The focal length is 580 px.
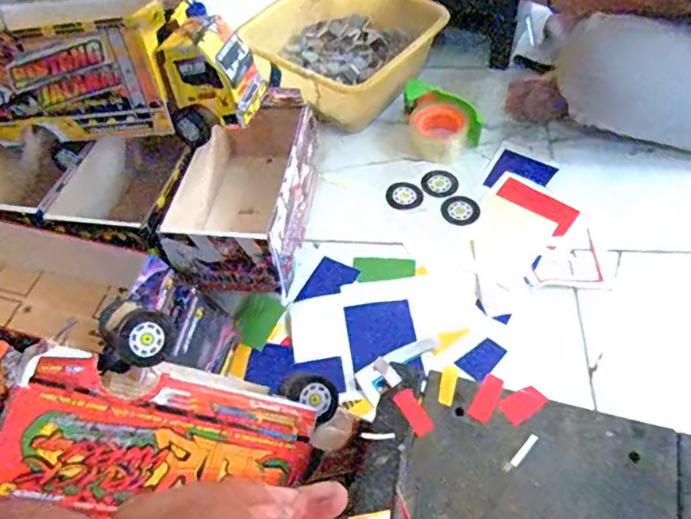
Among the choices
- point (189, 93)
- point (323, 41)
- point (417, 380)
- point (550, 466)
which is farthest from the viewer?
point (323, 41)

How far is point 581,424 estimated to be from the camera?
0.478 meters

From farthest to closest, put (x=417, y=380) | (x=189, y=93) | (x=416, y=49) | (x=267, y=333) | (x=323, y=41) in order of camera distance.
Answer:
(x=323, y=41)
(x=416, y=49)
(x=267, y=333)
(x=189, y=93)
(x=417, y=380)

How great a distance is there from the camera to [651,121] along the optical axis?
814mm

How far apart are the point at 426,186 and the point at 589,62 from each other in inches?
11.22

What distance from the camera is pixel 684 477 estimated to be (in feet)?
1.475

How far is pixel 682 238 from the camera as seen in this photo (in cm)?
81.0

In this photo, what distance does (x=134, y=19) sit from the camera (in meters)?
0.625

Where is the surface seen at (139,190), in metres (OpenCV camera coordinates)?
(-0.306, -0.103, 0.866)

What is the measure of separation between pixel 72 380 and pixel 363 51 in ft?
2.504

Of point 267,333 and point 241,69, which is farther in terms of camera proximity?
point 267,333

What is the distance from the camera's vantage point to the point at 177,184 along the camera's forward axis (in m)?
0.695

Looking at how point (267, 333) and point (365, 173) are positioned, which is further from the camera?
point (365, 173)

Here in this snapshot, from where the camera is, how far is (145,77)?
2.170ft

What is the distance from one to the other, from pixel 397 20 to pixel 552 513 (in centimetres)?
84.3

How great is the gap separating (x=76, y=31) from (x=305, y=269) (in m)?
0.406

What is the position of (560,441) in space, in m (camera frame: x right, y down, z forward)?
(0.175, 0.147, 0.472)

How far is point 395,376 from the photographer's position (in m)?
0.516

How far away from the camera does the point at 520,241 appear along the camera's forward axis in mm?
824

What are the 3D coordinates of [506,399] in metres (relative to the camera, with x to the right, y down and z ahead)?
(0.137, 0.119, 0.495)

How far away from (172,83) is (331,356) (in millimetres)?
380

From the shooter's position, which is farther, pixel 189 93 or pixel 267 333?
pixel 267 333

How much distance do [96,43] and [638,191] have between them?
75.1cm
